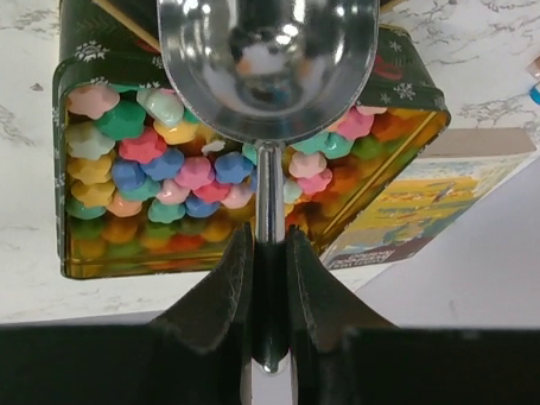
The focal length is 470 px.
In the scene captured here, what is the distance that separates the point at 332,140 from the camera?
0.913 ft

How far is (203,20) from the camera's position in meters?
0.113

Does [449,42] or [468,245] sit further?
[468,245]

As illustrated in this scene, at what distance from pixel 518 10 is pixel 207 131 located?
0.178m

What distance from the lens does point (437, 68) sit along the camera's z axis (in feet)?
0.865

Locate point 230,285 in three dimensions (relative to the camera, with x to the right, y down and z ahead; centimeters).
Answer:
(-0.8, 1.7, 9.7)

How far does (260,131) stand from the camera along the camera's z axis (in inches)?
4.92

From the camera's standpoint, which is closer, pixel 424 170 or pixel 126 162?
pixel 126 162

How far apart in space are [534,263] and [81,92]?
1.277 feet

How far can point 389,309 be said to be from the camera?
0.579m

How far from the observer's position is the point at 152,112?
8.41 inches

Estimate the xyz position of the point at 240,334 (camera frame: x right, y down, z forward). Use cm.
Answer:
(-0.4, 2.0, 7.2)

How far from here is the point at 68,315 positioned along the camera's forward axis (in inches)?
19.04

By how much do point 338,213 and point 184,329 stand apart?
24.5cm

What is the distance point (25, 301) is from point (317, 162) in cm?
31.0

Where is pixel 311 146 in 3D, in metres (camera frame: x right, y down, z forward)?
(0.024, -0.033, 0.270)

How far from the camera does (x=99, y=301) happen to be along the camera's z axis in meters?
0.469

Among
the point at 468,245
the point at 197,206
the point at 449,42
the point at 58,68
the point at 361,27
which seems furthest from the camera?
the point at 468,245

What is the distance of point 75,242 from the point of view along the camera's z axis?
0.288 m

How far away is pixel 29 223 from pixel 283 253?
0.834 ft

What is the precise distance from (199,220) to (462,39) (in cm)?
20.3

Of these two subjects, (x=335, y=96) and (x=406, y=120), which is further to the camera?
(x=406, y=120)

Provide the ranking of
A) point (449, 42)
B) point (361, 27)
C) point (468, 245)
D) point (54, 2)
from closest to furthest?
1. point (361, 27)
2. point (54, 2)
3. point (449, 42)
4. point (468, 245)
